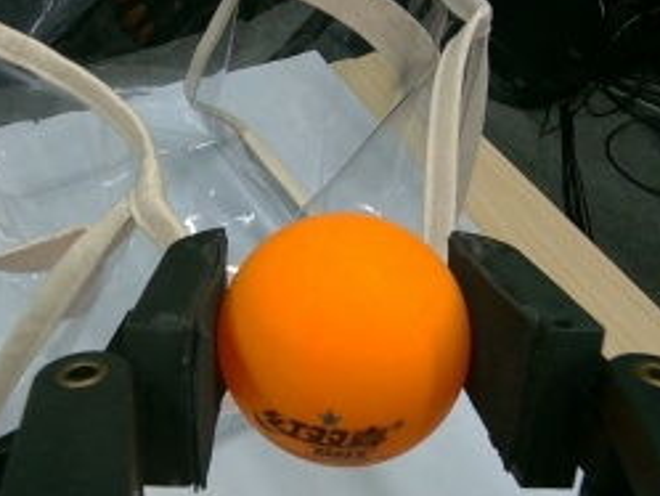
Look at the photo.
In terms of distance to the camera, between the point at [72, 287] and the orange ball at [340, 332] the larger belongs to the point at [72, 287].
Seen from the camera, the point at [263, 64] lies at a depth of 49.3 cm.
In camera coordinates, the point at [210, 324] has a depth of 8.4 cm.
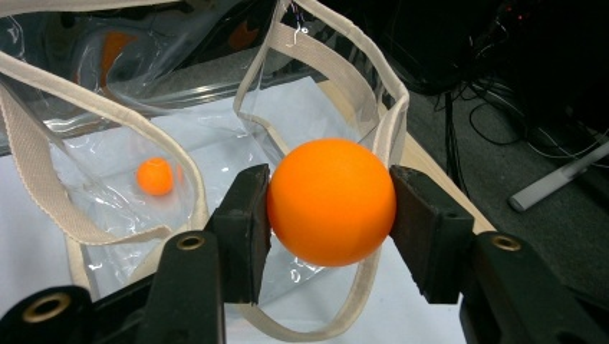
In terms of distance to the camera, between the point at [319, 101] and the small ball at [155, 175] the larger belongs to the point at [319, 101].
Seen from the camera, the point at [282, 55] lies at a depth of 33.9 cm.
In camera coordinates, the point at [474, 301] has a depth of 6.8 cm.
